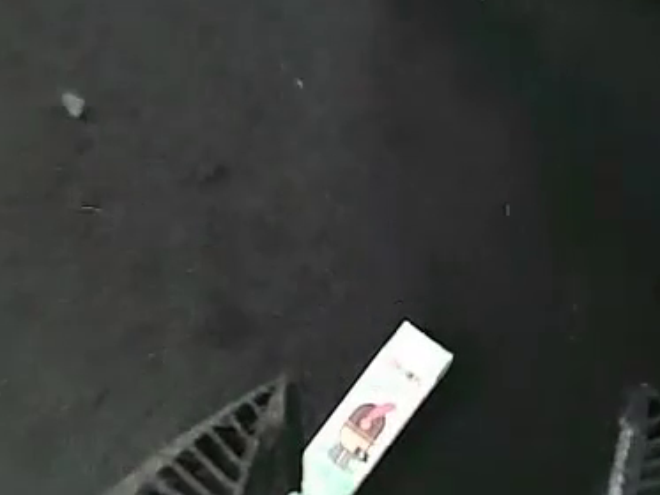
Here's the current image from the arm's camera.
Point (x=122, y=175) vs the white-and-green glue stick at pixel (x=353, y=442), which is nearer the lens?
the white-and-green glue stick at pixel (x=353, y=442)
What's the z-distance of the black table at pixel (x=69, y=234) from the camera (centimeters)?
24.6 cm
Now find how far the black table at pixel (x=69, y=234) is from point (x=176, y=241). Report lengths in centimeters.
3.3 cm
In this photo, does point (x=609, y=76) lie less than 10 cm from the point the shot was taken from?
no
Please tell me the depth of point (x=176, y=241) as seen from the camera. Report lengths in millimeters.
240 mm
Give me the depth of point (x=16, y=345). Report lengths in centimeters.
24.2 cm
